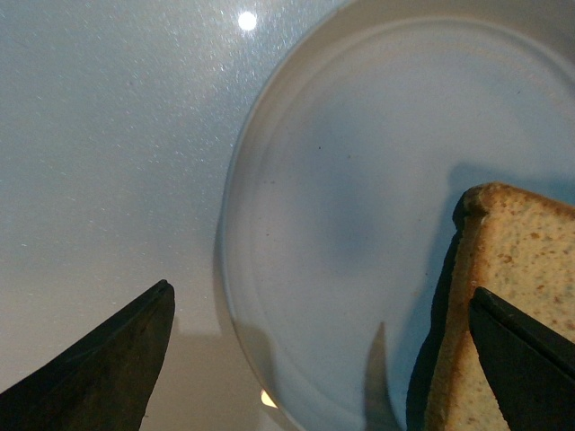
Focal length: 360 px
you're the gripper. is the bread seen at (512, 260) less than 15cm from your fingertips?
Yes.

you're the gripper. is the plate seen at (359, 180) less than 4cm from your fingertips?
No.

